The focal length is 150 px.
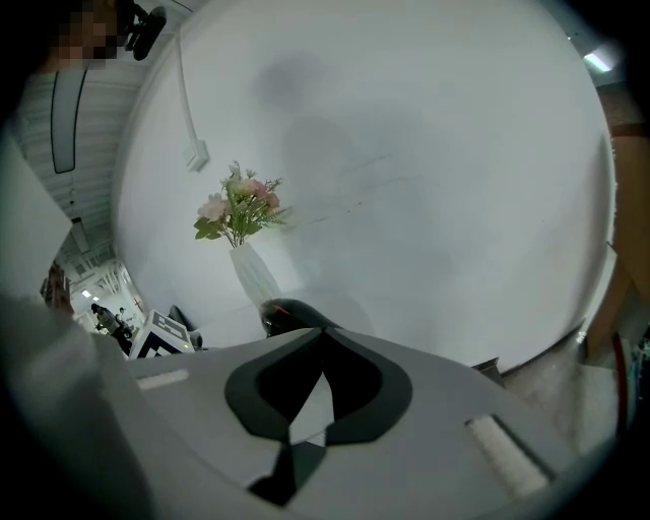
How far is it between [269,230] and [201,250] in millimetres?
414

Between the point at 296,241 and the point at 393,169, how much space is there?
0.322 m

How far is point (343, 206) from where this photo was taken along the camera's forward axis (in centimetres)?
37.8

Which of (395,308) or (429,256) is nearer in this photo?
(429,256)

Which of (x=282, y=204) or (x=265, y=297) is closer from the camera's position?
(x=265, y=297)

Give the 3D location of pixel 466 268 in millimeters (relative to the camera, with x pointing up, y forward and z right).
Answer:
(-34, 346, 402)

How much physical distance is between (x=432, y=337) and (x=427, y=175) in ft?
1.764

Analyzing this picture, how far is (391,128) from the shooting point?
0.911 feet

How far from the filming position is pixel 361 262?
0.423 meters

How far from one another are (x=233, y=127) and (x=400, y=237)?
600 millimetres

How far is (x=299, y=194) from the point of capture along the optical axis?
394 mm

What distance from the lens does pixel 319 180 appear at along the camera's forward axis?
367 mm

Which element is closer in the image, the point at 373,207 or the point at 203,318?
the point at 373,207

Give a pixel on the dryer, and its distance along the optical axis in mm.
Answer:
(289, 312), 260 mm

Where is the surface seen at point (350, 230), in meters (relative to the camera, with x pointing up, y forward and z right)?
(0.070, 0.396, 0.067)

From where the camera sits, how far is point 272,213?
0.373m

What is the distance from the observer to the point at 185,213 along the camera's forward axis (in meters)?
0.539

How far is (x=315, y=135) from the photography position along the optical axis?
0.325 meters
